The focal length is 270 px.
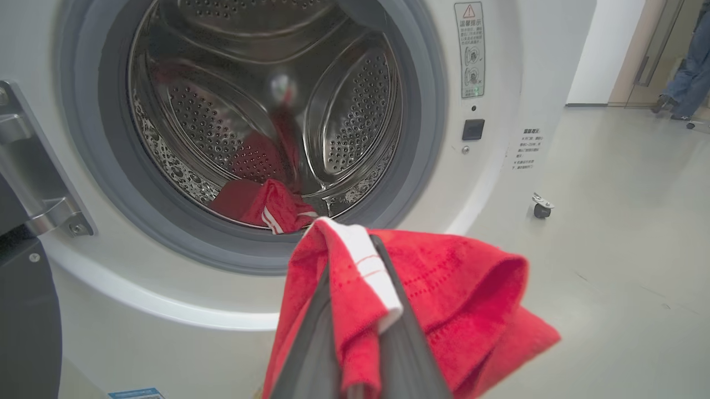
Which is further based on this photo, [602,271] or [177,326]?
[602,271]

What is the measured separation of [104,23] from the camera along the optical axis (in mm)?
168

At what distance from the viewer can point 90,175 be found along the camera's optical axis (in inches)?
8.26

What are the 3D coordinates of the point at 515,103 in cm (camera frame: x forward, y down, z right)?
(23.9, -9.7, 14.3)

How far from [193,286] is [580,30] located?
43.9 cm

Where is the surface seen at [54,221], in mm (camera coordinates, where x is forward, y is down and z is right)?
(205, 8, -241)

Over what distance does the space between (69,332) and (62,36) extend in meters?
0.297

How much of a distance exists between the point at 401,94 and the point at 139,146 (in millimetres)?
250

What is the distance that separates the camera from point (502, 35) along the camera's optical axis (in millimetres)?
215

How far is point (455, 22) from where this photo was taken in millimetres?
210

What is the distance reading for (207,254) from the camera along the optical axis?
0.885 ft

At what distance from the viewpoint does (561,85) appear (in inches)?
9.36

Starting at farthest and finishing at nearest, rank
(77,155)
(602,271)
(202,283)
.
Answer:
(602,271) → (202,283) → (77,155)

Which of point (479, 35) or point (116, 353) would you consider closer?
point (479, 35)

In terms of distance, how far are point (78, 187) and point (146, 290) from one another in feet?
0.385

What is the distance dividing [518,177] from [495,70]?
0.108 m

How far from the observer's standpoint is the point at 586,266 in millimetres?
738

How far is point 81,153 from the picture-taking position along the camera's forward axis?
0.650 ft

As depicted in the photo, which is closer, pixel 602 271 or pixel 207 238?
pixel 207 238

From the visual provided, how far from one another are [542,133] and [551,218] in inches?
32.51

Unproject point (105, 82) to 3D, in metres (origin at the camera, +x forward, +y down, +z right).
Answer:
(0.194, -0.097, -0.188)

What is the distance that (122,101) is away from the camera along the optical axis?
223 millimetres

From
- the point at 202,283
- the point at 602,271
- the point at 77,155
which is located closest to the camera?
the point at 77,155
